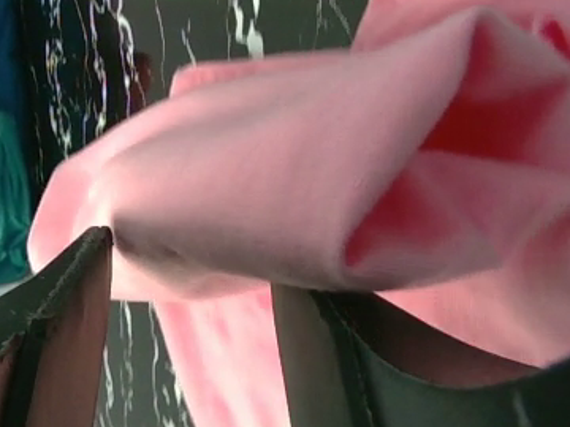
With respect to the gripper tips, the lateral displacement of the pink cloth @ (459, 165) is 2.2 inches to the right.
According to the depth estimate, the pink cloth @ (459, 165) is 5.1 inches from the camera.
